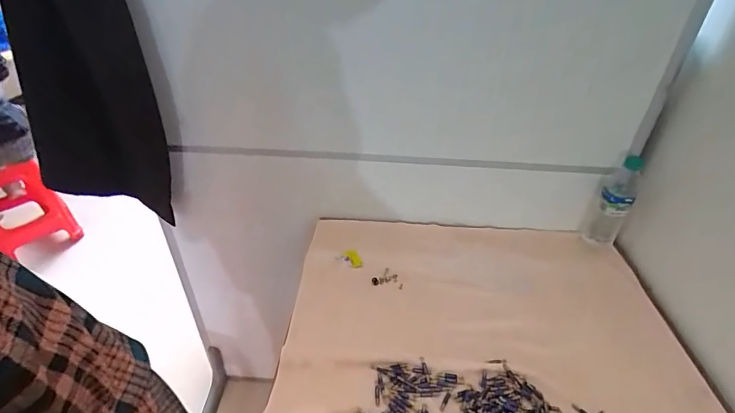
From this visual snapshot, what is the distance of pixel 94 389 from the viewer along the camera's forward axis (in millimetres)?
295

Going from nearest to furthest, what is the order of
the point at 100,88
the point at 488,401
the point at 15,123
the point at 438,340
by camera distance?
the point at 488,401, the point at 438,340, the point at 100,88, the point at 15,123

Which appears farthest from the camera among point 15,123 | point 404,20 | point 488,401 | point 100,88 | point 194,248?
point 15,123

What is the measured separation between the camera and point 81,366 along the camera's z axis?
28.7cm

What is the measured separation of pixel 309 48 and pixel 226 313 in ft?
3.029

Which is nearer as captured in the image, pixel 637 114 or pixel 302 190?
pixel 637 114

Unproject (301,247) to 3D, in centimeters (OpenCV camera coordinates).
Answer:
(-18.1, 11.1, 107.6)

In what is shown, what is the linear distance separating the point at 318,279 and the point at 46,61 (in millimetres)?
647

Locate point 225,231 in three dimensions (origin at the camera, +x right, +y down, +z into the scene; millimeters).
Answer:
(-385, 68, 1065)

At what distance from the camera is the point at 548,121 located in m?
0.681

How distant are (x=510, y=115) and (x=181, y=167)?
73.4 centimetres

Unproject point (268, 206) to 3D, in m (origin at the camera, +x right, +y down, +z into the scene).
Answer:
(-0.254, 0.001, 1.007)

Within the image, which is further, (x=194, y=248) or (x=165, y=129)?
(x=194, y=248)

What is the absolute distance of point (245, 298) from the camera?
3.827ft

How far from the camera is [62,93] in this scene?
2.468 ft

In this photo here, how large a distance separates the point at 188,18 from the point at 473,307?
0.731 metres

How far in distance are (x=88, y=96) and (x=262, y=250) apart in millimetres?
540

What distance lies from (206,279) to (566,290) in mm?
934

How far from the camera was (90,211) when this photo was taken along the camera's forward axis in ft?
5.762

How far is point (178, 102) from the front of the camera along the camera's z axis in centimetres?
83.8

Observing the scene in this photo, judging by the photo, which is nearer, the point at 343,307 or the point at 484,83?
the point at 484,83

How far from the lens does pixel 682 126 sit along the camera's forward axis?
2.547 feet

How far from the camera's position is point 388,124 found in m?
0.669
